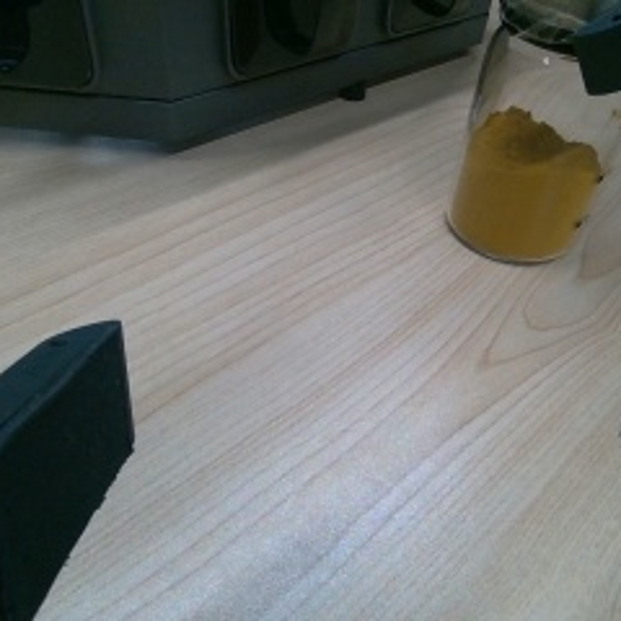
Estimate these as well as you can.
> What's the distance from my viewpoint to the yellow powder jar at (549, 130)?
7.4 inches
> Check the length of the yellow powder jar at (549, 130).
2.9 inches
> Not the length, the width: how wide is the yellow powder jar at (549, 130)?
2.0 inches
